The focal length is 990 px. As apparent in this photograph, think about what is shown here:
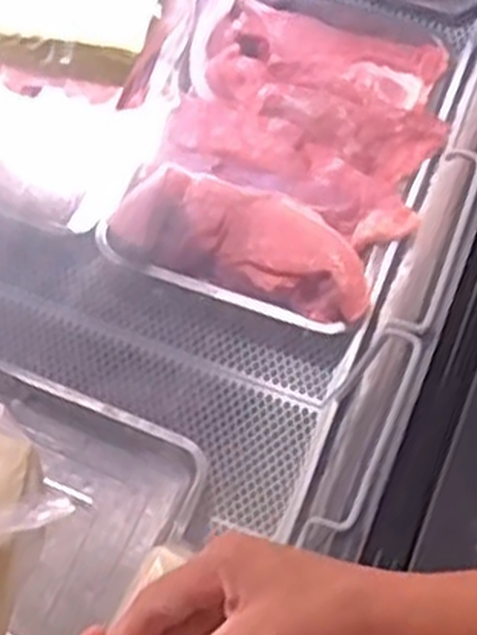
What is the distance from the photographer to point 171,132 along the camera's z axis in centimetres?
111.6

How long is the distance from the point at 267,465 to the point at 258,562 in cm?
54.1

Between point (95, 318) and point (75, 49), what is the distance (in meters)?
0.388

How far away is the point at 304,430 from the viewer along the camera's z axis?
1.031 meters

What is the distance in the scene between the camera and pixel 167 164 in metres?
1.106

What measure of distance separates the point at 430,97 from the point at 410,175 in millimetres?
107

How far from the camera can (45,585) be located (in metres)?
0.955

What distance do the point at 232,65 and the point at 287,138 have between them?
0.114m

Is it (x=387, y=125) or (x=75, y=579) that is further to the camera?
(x=387, y=125)

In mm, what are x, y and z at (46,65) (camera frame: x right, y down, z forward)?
(-144, -188, 751)

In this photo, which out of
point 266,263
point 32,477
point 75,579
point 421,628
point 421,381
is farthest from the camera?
point 266,263

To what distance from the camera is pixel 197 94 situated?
116.2 centimetres

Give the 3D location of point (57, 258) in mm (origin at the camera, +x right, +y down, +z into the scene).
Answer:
(-199, -64, 1080)

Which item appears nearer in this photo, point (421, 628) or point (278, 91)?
point (421, 628)

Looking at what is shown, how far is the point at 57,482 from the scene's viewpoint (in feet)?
3.248

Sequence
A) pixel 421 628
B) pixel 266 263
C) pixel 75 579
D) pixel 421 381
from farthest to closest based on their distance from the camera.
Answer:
pixel 266 263 > pixel 75 579 > pixel 421 381 > pixel 421 628

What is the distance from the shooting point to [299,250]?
3.476 ft

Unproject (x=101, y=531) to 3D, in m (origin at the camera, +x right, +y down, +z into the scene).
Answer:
(-0.137, 0.215, 0.973)

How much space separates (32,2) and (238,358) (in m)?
0.448

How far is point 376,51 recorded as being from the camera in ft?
3.895

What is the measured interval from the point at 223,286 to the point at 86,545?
309mm

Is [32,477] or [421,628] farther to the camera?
[32,477]

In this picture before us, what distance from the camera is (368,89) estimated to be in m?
1.156
